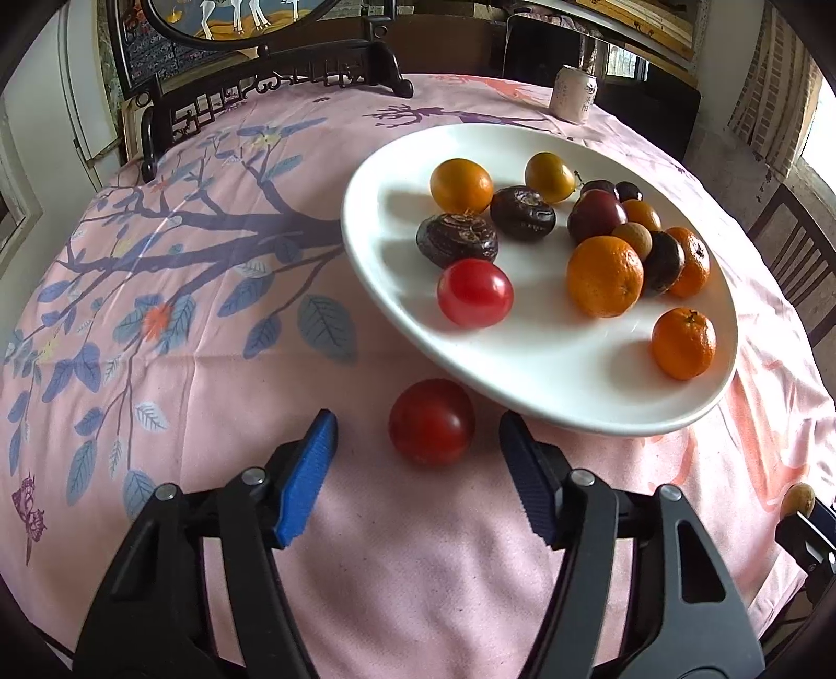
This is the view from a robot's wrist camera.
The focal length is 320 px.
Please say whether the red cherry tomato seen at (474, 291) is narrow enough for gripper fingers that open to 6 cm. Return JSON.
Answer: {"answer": true}
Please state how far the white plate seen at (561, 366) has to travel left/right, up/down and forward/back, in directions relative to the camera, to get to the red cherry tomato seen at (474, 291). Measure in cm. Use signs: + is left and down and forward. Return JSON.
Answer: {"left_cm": 4.2, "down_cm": -3.1, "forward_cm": -1.0}
